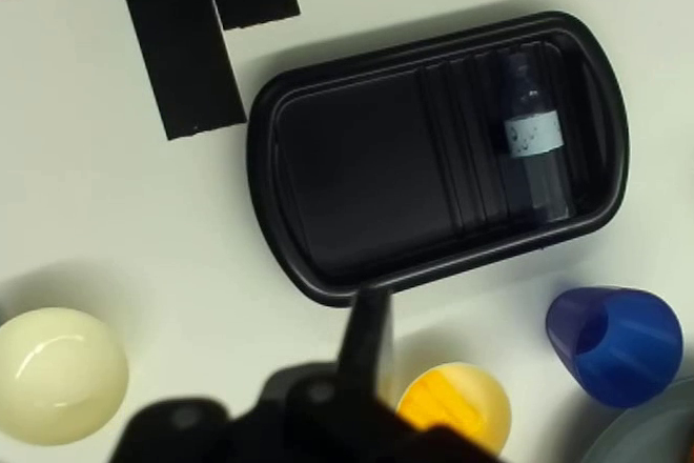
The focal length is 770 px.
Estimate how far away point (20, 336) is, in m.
0.45
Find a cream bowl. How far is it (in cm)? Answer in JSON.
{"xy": [52, 376], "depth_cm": 46.8}
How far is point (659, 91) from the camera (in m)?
0.57
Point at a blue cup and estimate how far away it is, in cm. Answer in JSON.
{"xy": [627, 349], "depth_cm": 48.7}
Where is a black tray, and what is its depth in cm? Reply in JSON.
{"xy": [361, 170], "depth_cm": 51.5}
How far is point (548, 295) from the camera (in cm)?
56.3
